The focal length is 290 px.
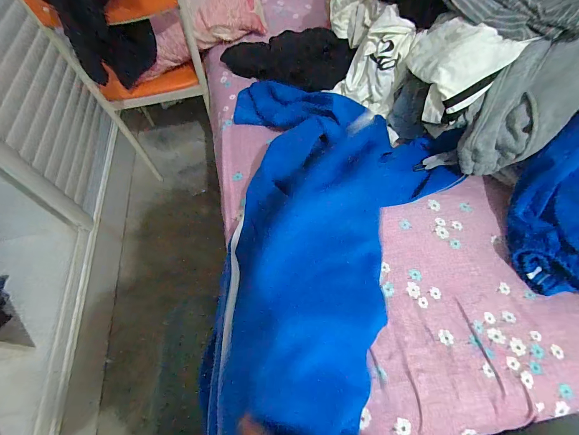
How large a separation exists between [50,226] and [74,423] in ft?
1.855

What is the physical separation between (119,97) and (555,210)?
113.3 cm

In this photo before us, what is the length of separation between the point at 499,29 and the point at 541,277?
432 millimetres

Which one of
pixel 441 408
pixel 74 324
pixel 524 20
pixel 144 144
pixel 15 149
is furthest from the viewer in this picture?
pixel 144 144

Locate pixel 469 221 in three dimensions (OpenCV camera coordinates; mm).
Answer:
(343, 8, 553)

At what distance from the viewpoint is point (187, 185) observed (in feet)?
4.065

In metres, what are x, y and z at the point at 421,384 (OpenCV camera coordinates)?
(0.187, 0.236, 0.412)

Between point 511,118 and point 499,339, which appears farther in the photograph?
point 511,118

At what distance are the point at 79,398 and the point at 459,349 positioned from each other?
907 mm

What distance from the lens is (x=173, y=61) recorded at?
892 mm

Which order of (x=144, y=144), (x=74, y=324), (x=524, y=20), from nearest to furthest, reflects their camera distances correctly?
(x=524, y=20) < (x=74, y=324) < (x=144, y=144)

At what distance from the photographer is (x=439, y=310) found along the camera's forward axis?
468 millimetres

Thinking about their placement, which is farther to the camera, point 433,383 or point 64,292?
point 64,292

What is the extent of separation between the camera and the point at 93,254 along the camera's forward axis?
0.939 metres

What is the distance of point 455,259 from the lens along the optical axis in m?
0.516

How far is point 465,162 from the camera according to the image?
1.803ft

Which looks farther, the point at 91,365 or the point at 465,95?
the point at 91,365

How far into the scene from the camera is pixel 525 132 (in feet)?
1.618

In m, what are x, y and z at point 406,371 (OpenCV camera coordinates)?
(0.169, 0.222, 0.419)

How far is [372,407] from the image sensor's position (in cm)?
39.7

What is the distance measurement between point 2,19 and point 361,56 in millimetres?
875

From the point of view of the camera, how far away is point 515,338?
0.440m

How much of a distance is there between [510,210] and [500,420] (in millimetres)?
339
